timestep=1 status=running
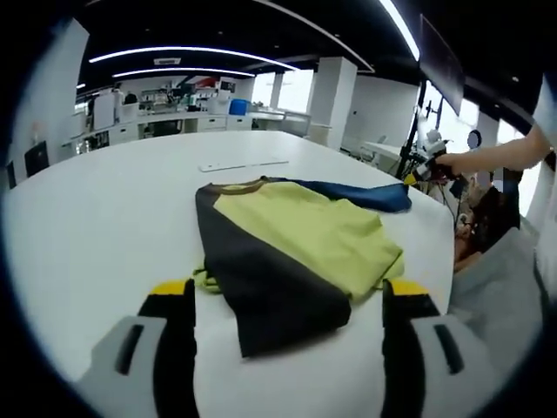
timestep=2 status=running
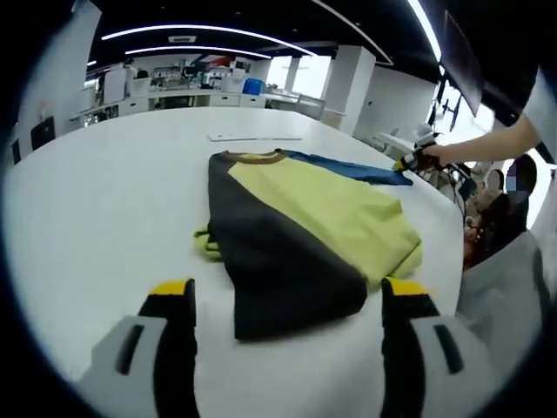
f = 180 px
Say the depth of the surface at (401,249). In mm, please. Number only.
189
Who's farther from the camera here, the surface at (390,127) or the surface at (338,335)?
surface at (390,127)
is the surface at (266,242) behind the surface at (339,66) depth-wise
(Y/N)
N
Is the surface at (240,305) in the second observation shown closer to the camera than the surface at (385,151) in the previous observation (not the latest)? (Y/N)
Y
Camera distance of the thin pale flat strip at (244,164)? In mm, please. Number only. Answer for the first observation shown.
531
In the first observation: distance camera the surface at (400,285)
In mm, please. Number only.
88
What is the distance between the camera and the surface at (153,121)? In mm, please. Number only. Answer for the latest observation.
510
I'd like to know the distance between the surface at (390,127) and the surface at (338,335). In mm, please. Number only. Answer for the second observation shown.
5571
